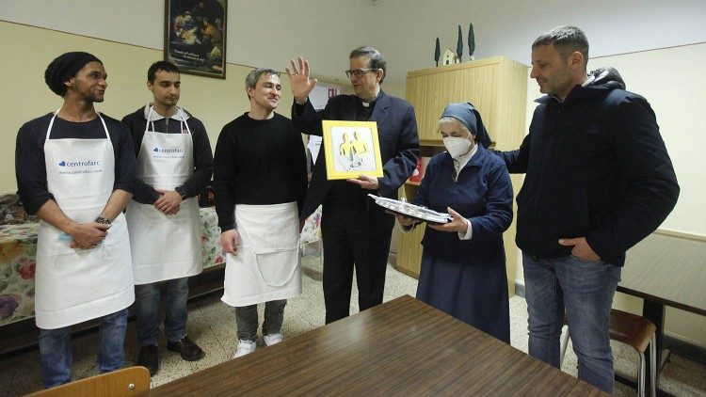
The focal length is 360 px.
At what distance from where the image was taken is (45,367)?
159 cm

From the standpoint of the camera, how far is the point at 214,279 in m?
3.19

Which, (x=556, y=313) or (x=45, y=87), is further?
(x=45, y=87)

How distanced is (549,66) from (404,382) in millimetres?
1140

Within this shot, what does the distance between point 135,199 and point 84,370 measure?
1.02 m

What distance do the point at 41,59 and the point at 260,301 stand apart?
89.1 inches

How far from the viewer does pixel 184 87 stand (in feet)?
10.2

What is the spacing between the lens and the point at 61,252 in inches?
59.9

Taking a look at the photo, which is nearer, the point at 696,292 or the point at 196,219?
the point at 696,292

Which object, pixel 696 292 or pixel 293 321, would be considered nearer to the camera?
pixel 696 292

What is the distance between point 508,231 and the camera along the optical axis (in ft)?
9.85

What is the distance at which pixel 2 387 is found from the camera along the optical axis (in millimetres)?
1841

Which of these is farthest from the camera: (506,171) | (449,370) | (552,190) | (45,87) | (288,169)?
(45,87)

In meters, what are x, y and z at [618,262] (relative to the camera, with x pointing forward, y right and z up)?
(1.24, 0.91, -0.22)

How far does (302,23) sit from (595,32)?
2.68m

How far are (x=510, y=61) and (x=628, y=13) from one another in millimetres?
789

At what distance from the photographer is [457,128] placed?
1.53 m

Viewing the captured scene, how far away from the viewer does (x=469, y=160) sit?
1546 millimetres

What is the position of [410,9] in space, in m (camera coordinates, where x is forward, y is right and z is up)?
(4.04, 0.64, 2.10)

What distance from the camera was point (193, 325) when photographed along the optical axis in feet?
8.26

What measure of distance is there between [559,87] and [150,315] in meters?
2.26

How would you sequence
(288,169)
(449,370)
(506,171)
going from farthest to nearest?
1. (288,169)
2. (506,171)
3. (449,370)

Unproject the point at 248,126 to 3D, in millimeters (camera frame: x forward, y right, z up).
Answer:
(1880, -544, 373)
